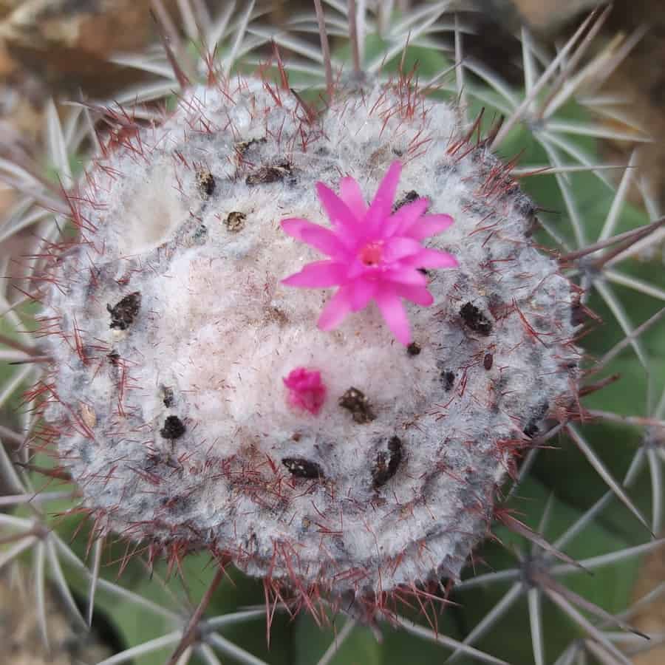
**Question:** What distance is the flower petal at pixel 383,199 from the camera at?
**Answer:** Its depth is about 13.1 cm.

**Question:** I need to know: is the pink cactus flower at pixel 370,252 over 18 cm from the camera?
**Answer:** nope

**Question:** depth of the surface at 544,365
**Answer:** 15.4 cm from the camera.

**Question:** Say the depth of the surface at 248,437.
**Answer:** It's about 14.0 cm away.

**Question:** What's the depth to the surface at 346,298?
**Answer:** 12.7 cm from the camera.

**Question:** i need the depth for the surface at 436,423
**Answer:** Roughly 14.2 cm.

